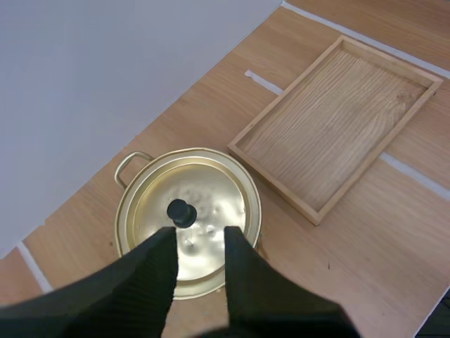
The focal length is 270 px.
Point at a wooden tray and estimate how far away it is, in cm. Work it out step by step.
Position in the image: (311, 144)
Edge pixels: (295, 80), (378, 154)
Size in pixels = √((378 - 295)² + (154 - 80)²) = 111 px
Actual size ≈ 15.9 cm
Distance from the camera = focal length · actual size / size in pixels = 270 · 15.9 / 111 = 38.7 cm
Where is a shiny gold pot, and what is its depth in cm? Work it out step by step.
Position in the image: (195, 190)
Edge pixels: (187, 149), (189, 298)
Size in pixels = √((189 - 187)² + (298 - 149)²) = 149 px
Actual size ≈ 16.7 cm
Distance from the camera = focal length · actual size / size in pixels = 270 · 16.7 / 149 = 30.3 cm
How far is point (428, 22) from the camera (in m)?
0.433
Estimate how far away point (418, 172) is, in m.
0.343
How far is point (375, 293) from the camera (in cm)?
30.0
